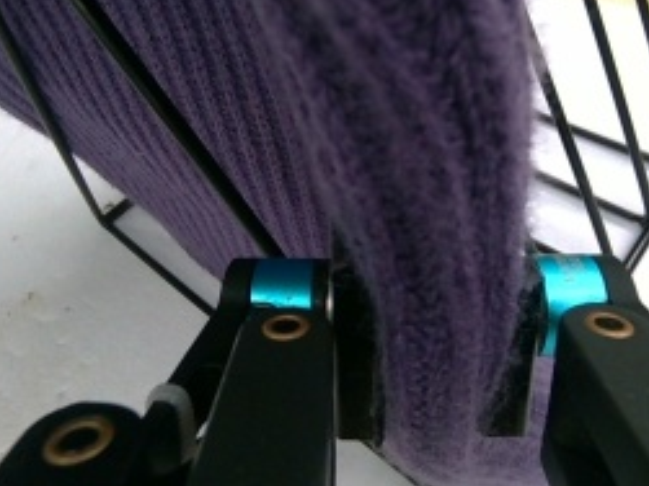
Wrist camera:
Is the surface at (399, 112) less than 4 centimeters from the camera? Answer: no
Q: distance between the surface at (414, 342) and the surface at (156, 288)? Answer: My estimate is 16.9 centimeters.
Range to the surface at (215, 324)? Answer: Maybe 8.2 centimeters.
